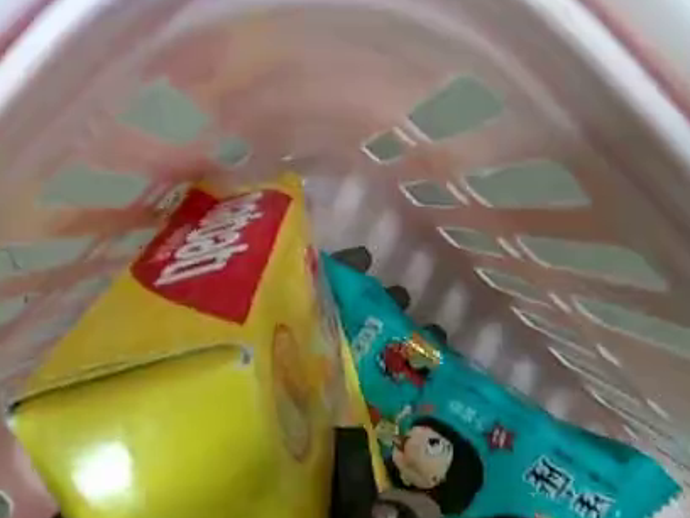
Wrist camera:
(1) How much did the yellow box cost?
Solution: The photo can't show that.
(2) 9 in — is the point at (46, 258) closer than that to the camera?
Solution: yes
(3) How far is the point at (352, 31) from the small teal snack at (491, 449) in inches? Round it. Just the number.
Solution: 5
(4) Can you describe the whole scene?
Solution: The view looks down into a pale pink plastic basket with slotted sides. Inside are a yellow box with a red label and white lettering, and a teal packet with cartoon characters and white writing. Some dark parts, possibly of a gripper, can be seen between and beside them.
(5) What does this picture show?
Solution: It shows a yellow box and a teal cartoon-printed packet inside a light pink plastic basket.
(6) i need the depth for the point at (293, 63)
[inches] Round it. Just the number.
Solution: 4
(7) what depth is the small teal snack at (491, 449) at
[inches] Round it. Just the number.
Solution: 7
